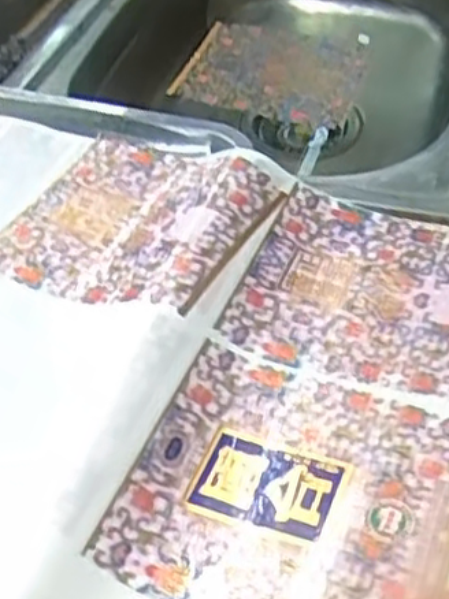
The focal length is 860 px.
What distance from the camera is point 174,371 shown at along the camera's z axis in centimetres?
41.1

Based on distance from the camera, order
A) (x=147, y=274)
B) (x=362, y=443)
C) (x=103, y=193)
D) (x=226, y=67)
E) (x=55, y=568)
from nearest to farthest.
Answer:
(x=55, y=568) → (x=362, y=443) → (x=147, y=274) → (x=103, y=193) → (x=226, y=67)

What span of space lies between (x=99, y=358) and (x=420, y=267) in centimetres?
18.4

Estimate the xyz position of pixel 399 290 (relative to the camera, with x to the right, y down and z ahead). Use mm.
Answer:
(95, -5, 466)

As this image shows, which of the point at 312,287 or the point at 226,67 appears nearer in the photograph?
the point at 312,287

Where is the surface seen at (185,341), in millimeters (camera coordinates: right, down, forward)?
(-19, 21, 428)

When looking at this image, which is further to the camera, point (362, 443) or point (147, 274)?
point (147, 274)

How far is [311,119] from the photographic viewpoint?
2.323ft

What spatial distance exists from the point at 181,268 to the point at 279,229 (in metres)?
0.072

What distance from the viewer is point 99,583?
1.150 feet

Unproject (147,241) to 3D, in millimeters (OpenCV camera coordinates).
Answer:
(-43, -33, 494)

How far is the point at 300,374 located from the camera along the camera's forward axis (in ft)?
1.410

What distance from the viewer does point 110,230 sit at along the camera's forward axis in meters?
0.513

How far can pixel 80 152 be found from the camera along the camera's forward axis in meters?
0.570

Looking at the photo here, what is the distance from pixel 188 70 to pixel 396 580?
1.665 ft

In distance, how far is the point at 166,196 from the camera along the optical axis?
52.6 centimetres

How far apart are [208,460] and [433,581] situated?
114 millimetres

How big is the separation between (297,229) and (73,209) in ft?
0.453

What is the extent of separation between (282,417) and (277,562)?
3.02 inches

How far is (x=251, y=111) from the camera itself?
27.62 inches

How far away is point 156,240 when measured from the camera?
491 millimetres

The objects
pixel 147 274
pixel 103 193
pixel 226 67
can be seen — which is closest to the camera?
pixel 147 274
